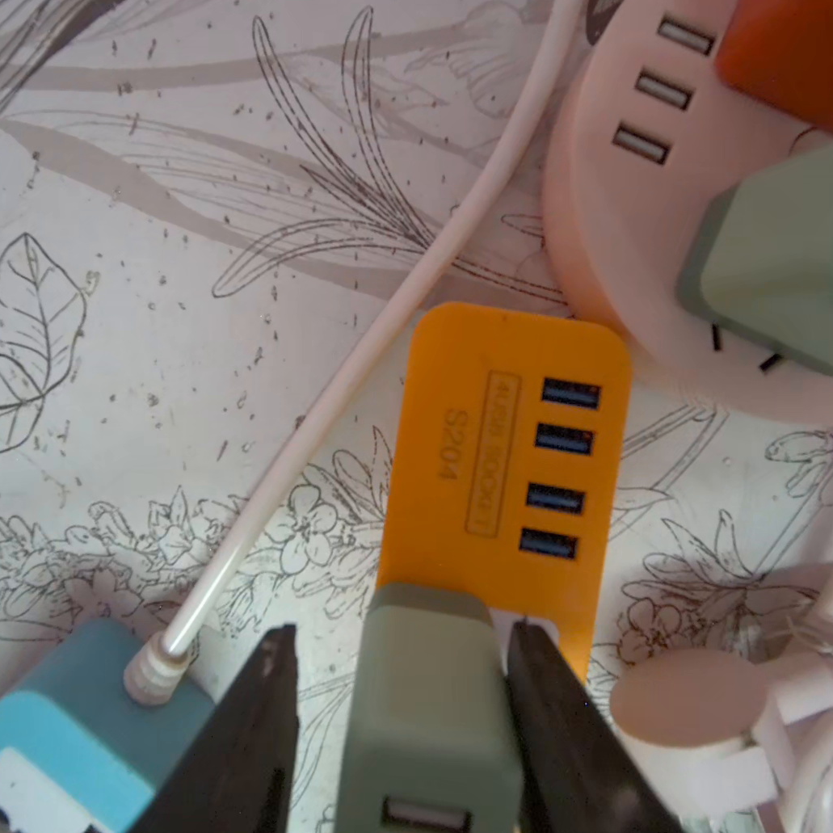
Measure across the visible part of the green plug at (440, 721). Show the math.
Physical size ≈ 2.4 cm
Edge pixels: (349, 711), (515, 731)
Size in pixels = sqrt((515 - 349)^2 + (731 - 711)^2) = 167 px
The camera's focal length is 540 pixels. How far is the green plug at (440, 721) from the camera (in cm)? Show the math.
Depth = focal length * physical size / size in pixels = 540 * 2.4 / 167 = 7.8 cm
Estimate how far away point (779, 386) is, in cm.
11.9
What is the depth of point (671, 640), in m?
0.150
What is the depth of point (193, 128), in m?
0.152
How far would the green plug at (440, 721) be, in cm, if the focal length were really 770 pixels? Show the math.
Depth = focal length * physical size / size in pixels = 770 * 2.4 / 167 = 11.1 cm
